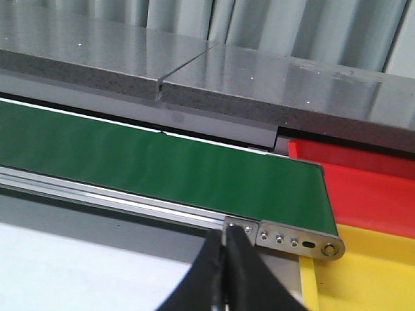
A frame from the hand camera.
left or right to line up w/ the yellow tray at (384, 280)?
right
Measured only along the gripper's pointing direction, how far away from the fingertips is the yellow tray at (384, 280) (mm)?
210
